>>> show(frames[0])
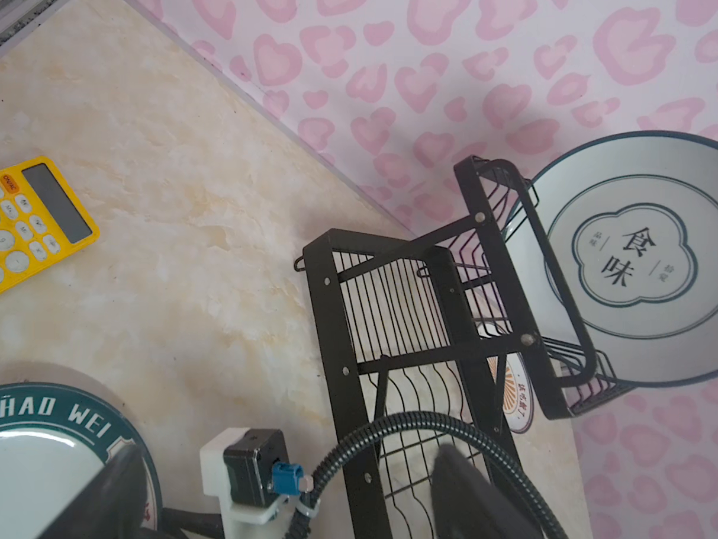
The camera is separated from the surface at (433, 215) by 750 mm.
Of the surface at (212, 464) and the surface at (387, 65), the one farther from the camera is the surface at (387, 65).
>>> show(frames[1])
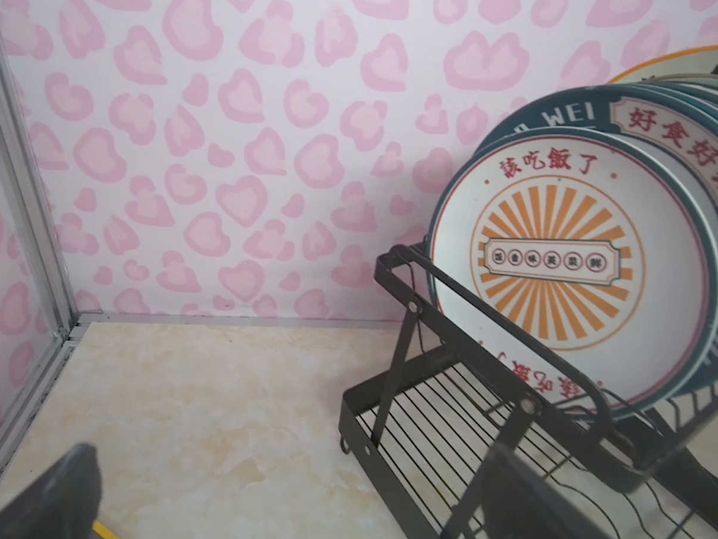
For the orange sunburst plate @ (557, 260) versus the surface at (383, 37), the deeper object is the surface at (383, 37).
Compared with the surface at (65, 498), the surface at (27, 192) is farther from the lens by 381 mm.
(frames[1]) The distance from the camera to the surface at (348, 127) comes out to 520 mm.
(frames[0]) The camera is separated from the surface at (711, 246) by 361 mm.
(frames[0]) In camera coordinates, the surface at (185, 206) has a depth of 418 mm.
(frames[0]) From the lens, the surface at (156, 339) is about 352 mm away.
